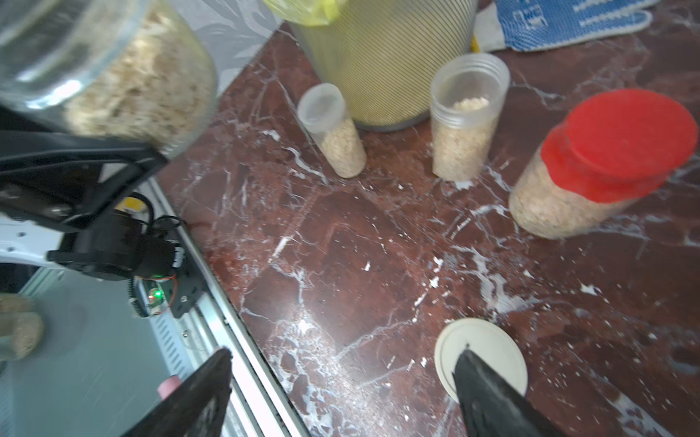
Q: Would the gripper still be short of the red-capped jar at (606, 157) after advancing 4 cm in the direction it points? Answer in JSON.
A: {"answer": true}
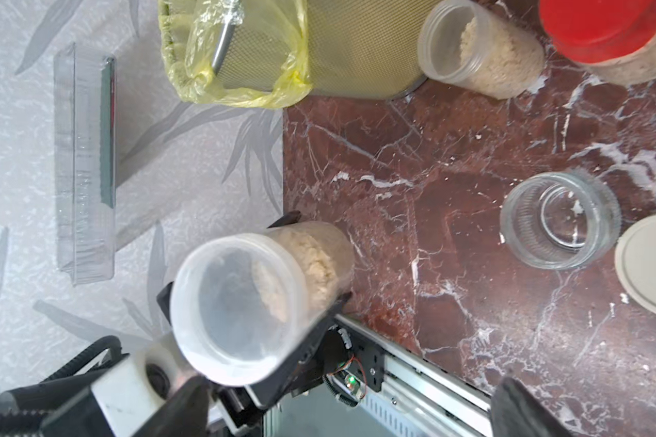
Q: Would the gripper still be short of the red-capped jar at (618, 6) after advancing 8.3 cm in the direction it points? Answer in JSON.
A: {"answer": true}
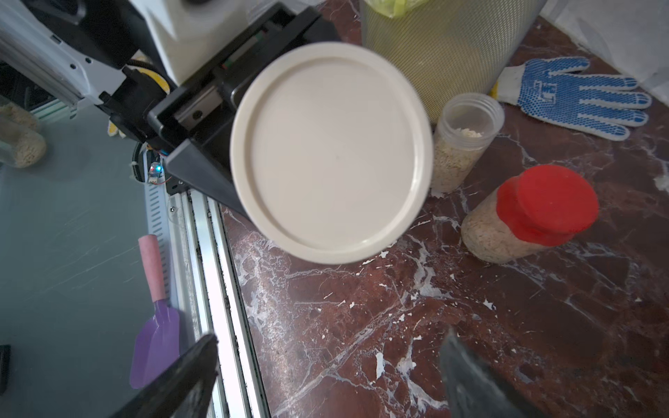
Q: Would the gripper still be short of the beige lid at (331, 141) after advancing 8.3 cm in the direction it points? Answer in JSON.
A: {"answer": false}
